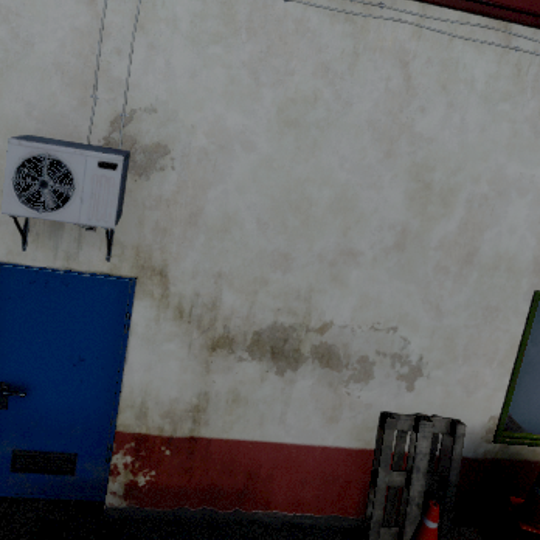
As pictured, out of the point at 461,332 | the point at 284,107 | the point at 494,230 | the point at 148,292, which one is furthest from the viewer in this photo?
the point at 461,332

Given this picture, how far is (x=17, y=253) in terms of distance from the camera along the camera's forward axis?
3.96m

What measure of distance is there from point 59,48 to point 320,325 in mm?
3114

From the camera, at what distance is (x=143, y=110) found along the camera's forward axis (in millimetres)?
3726

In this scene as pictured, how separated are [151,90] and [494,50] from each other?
2855mm

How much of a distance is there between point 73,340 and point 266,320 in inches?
64.8

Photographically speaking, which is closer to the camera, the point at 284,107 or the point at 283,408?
the point at 284,107

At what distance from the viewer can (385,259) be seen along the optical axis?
444 centimetres

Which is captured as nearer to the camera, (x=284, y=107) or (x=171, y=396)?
(x=284, y=107)

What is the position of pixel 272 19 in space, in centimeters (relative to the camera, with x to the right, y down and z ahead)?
(2, -196, 363)

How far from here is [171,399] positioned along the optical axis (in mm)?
4571

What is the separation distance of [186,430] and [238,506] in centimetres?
95

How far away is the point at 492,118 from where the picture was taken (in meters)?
4.15

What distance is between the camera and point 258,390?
15.3 ft

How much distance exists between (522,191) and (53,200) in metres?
3.92

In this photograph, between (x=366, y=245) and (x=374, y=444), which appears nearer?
(x=366, y=245)

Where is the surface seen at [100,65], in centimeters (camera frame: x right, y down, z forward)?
(-129, -155, 357)

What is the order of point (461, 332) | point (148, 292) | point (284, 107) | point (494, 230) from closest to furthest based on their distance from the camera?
point (284, 107)
point (148, 292)
point (494, 230)
point (461, 332)

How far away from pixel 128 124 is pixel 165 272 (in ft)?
4.08

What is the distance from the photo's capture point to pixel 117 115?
3710 millimetres

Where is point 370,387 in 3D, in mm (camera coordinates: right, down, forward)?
(925, 1050, 4827)

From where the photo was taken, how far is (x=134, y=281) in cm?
425

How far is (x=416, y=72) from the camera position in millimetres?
3928
